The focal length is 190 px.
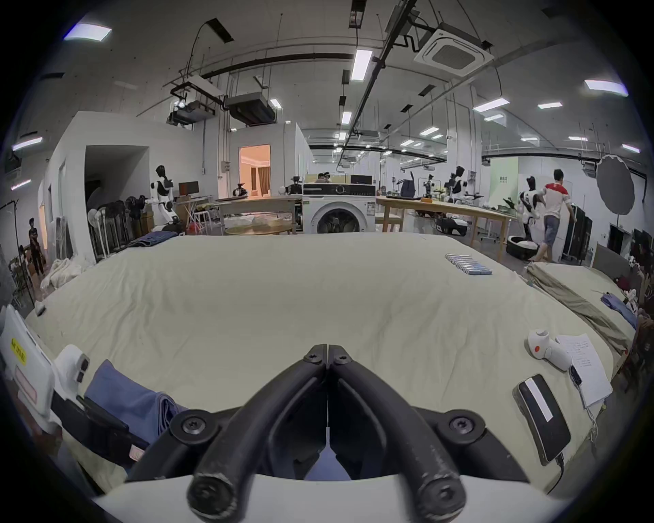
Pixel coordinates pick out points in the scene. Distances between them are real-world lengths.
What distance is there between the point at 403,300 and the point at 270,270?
39.1cm

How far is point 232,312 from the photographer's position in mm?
379

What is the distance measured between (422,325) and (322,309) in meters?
0.21

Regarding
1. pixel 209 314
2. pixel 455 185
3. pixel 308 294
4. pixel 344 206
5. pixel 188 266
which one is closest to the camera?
pixel 209 314

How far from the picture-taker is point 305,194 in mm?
1436

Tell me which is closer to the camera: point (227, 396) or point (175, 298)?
point (227, 396)

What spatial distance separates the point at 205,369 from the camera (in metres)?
0.24

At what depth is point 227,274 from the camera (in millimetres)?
541

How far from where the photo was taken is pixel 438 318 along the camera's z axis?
0.36 metres

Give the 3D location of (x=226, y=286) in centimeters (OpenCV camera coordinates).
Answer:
(-27.2, 6.7, 47.9)

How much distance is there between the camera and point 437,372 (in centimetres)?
23.6

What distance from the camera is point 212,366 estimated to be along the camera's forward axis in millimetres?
245

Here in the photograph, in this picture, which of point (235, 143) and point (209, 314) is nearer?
point (209, 314)

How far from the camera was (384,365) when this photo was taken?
0.26m

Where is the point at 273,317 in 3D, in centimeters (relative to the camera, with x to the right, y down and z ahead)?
(-10.9, 11.3, 37.1)

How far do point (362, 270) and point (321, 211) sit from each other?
39.63 inches

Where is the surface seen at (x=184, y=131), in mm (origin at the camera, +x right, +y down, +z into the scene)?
(-4142, -3769, 3744)

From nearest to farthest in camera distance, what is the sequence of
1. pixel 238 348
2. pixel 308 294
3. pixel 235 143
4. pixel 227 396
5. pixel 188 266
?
pixel 227 396 → pixel 238 348 → pixel 308 294 → pixel 188 266 → pixel 235 143

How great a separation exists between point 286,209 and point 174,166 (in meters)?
4.86

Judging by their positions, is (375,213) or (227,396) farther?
(375,213)

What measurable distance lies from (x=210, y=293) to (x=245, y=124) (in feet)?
22.02

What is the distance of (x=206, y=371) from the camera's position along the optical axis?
0.23 meters

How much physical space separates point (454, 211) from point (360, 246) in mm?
1271
